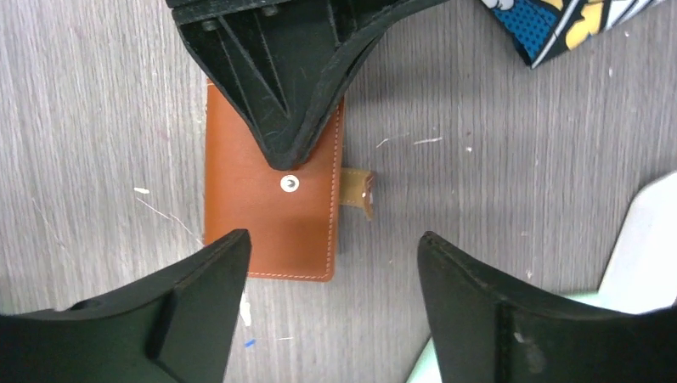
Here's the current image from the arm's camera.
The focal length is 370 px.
What's the depth to the spot at (90, 241)? Tell me briefly.
It's roughly 22.0 cm from the lens.
Nearer to camera: the spot at (500, 369), or the spot at (79, 42)? Tell me briefly.
That's the spot at (500, 369).
Tell me whether the spot at (234, 36) is closer to the camera than the spot at (441, 166). (yes/no)
Yes
Checking: how far is the spot at (130, 42) from my camera right now? Tell me briefly.
It's 20.5 cm away.
Is the spot at (58, 189) more distant from the camera than 31 cm? (yes/no)
No
